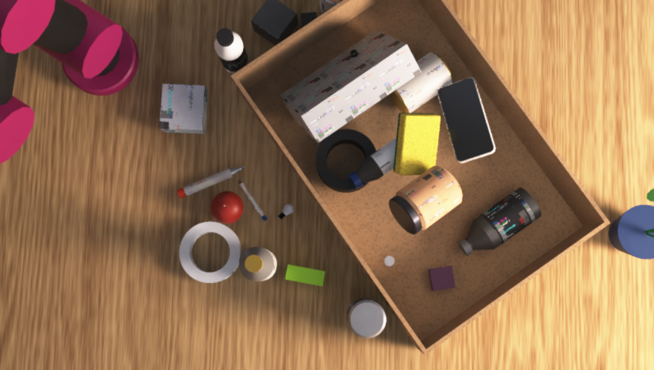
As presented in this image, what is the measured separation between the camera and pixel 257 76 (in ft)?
4.852

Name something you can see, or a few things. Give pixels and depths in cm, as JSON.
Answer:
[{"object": "phone", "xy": [466, 120], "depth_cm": 141.8}, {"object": "pencil", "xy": [252, 200], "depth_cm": 148.2}]

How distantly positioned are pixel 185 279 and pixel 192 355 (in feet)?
0.469

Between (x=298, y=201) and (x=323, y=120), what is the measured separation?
199 mm

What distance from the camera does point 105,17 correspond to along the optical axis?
1337 mm

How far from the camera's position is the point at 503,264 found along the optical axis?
1.471 metres

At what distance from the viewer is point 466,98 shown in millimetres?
1426

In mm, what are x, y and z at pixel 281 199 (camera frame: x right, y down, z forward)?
(-88, 27, 1489)

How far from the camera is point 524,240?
1.476 meters

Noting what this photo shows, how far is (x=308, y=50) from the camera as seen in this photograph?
1520 millimetres

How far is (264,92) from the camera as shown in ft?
4.955

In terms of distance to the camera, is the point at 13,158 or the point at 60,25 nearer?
the point at 60,25

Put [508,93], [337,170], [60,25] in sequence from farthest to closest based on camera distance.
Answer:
[337,170] → [508,93] → [60,25]

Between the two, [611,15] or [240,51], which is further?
[611,15]

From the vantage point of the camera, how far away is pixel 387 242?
147.6 centimetres

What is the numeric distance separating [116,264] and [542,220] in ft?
2.674

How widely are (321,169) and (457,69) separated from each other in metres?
0.337

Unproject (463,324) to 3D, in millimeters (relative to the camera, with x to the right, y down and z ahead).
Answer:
(237, 241, 1343)
